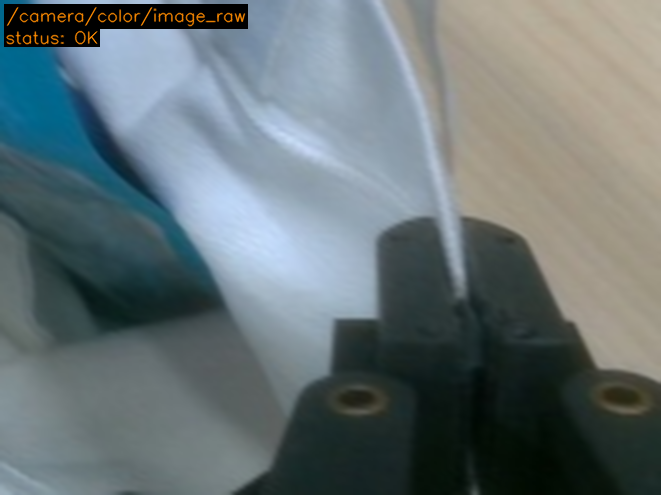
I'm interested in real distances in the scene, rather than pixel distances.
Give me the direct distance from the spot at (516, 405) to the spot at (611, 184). 257 mm.
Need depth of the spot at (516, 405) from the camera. 78 mm.
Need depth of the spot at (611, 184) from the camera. 309 mm.
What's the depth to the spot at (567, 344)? 77 mm.
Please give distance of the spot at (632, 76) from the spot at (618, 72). 6 mm.
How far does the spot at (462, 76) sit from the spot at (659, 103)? 89 mm.
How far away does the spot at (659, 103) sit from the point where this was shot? 321 mm.
